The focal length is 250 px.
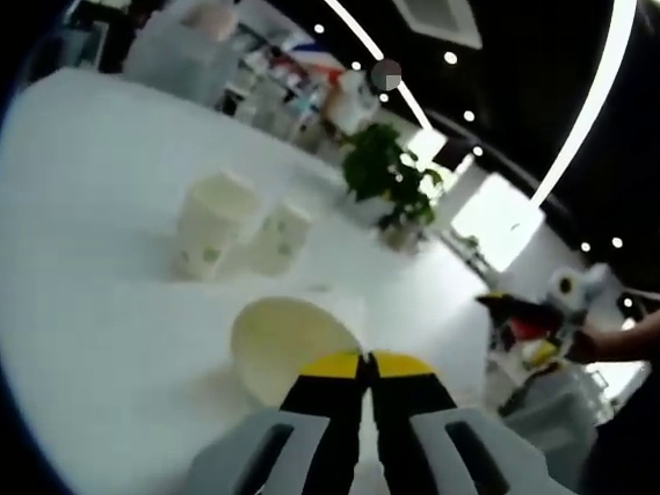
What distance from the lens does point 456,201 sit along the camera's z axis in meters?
4.794

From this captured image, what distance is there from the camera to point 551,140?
88.52 inches

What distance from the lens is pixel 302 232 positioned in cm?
29.1

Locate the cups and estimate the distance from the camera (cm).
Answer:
[237,227], 21.4 cm

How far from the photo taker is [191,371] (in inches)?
5.85

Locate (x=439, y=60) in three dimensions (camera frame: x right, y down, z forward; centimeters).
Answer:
(159.2, -293.4, 274.0)

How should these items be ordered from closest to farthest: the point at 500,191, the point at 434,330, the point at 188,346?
the point at 188,346, the point at 434,330, the point at 500,191

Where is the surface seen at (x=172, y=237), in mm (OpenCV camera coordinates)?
(-182, -11, 240)

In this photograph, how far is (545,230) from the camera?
360.0 cm

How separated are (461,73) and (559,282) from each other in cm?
395.8

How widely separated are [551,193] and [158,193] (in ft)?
16.911

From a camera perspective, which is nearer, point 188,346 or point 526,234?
point 188,346

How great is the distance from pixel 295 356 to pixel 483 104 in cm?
452.4

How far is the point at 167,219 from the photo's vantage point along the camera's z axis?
0.831 feet

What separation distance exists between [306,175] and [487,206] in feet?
16.224

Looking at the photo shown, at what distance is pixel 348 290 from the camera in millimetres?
393

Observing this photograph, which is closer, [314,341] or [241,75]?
[314,341]

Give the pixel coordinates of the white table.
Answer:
[92, 297]

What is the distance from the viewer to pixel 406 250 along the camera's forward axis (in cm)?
80.3
